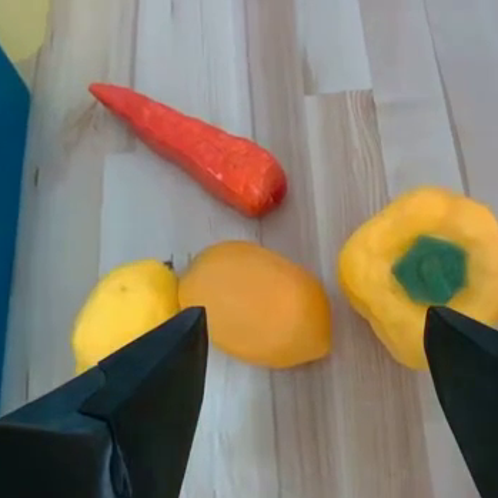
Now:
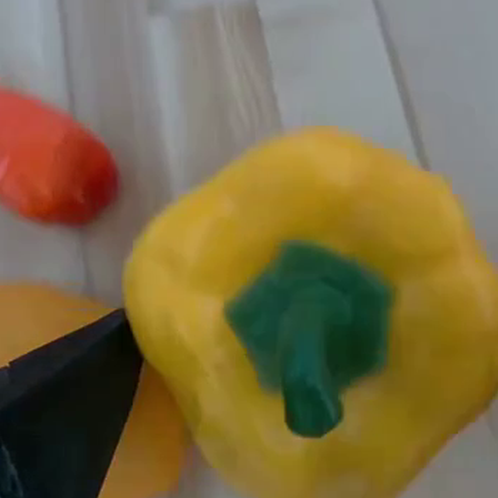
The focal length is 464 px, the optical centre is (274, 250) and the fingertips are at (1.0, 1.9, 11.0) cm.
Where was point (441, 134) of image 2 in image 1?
[481, 185]
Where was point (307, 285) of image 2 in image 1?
[429, 254]
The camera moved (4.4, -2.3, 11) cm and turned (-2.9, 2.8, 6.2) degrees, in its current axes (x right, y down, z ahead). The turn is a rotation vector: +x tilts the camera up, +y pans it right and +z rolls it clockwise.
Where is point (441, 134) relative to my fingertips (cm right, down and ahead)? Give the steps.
Same point in image 1: (481, 185)
Lens distortion: small
With the camera's turn undone = (481, 185) rotated by (2.9, -2.8, -6.2) degrees = (447, 142)
Parallax in y = 142 - 134 = 8 px, too small to triangulate
Depth by eye ~ 16.3 cm
Right of the camera = (x - centre x) * depth / focal length = (441 - 274) * 16.3 / 464 = 5.9 cm
Down from the camera = (y - centre y) * depth / focal length = (134 - 250) * 16.3 / 464 = -4.1 cm
From the fingertips = (right, down, depth) - fingertips = (5.9, -4.1, 16.3) - (1.0, 1.9, 11.0) = (4.9, -6.0, 5.3) cm
Between the fingers? no
